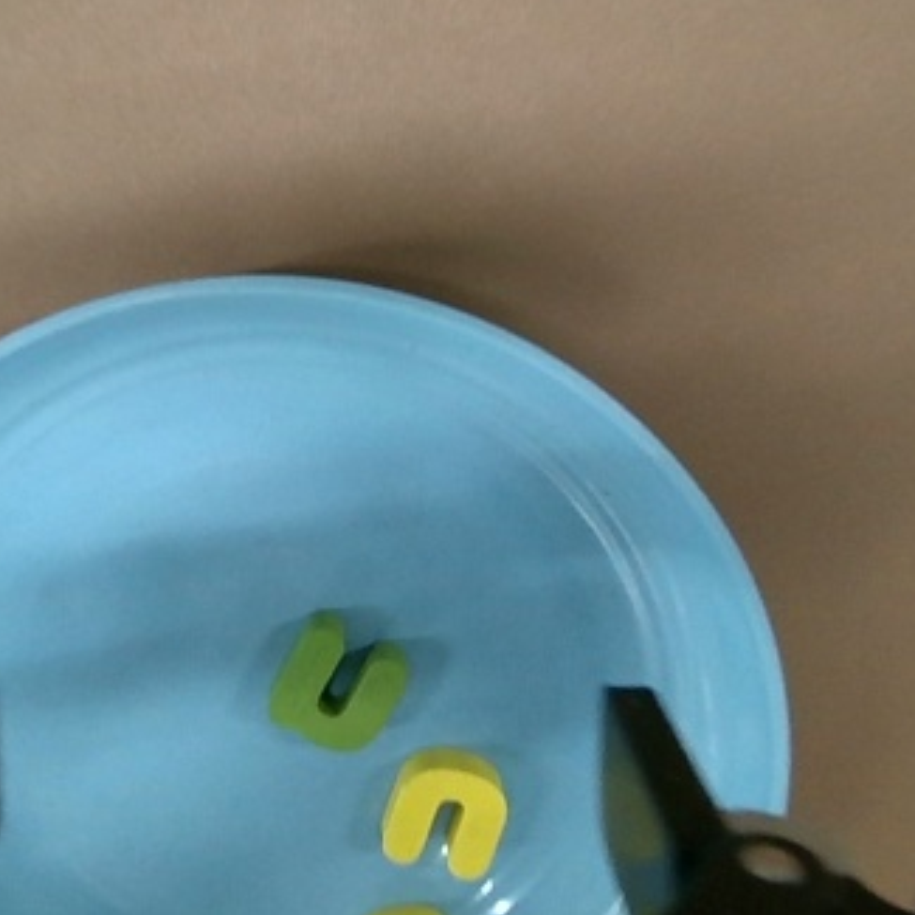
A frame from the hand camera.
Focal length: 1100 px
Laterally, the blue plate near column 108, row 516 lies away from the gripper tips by 0.04 m left.
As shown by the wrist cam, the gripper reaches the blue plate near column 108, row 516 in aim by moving up.
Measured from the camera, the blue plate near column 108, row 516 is 0.22 m away.
